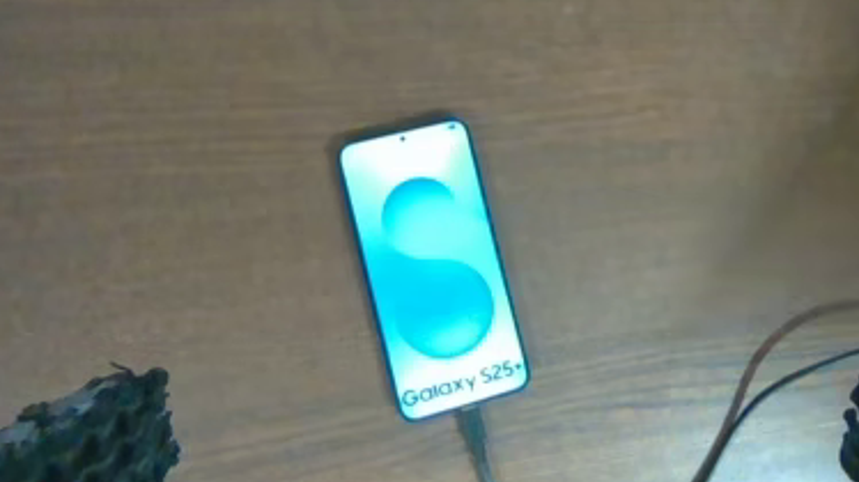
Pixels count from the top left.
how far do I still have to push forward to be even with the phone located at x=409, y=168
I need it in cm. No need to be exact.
approx. 30 cm
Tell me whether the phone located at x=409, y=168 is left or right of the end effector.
left
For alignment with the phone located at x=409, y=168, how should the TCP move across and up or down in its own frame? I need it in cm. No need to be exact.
7 cm to the left / 12 cm down
